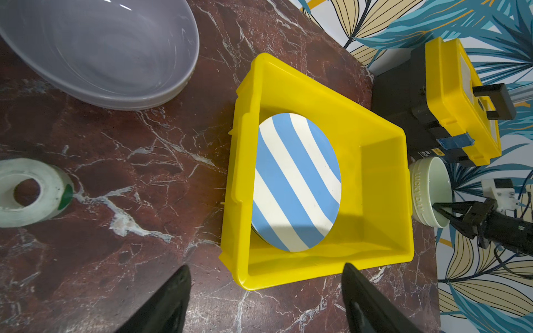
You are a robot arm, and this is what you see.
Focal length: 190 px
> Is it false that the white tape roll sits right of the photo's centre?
yes
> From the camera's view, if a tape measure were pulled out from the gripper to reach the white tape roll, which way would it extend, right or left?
left
